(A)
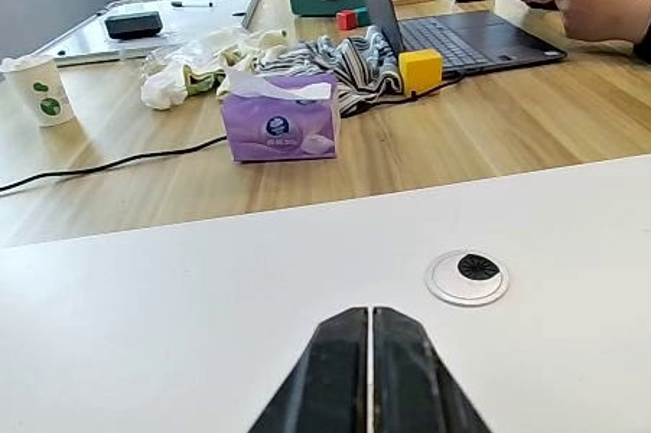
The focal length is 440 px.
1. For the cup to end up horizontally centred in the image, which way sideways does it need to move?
right
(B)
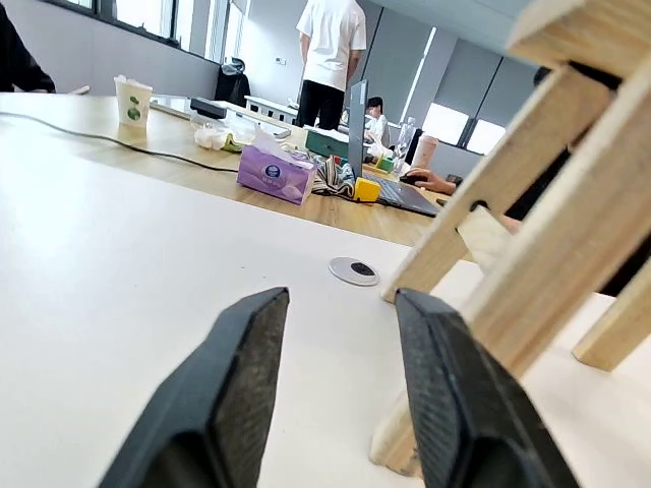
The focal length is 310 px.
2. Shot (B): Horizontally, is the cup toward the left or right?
left
